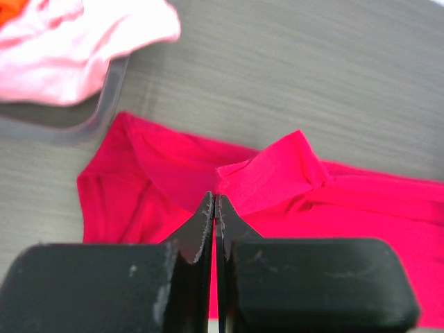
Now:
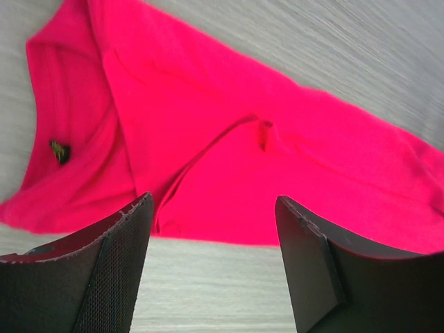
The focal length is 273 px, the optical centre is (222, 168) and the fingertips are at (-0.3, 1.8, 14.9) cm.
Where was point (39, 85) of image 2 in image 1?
[85, 204]
